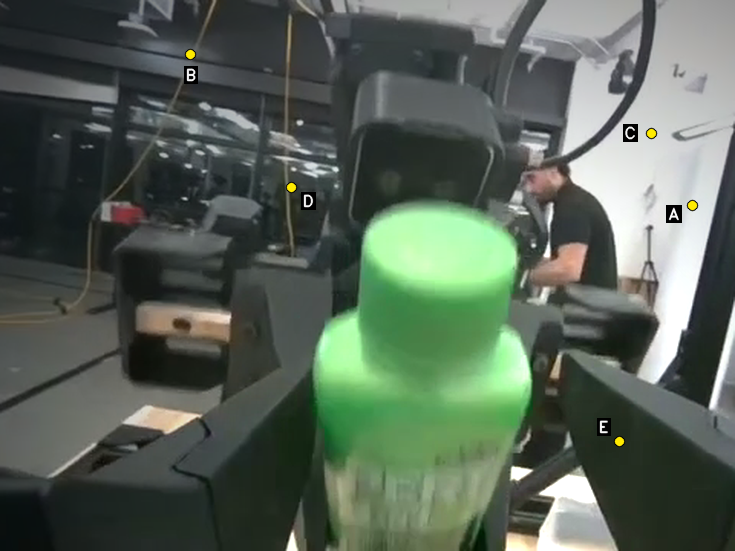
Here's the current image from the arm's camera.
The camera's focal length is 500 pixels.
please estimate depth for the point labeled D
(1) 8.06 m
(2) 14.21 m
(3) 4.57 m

3

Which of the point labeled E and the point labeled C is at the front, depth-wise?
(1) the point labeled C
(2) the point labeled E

2

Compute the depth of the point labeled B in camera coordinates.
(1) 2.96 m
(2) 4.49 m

2

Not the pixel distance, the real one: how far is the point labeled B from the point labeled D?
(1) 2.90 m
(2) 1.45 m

2

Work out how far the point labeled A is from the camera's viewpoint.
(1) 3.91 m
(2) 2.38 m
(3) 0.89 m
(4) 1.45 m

1

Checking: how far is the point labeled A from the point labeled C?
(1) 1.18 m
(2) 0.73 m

2

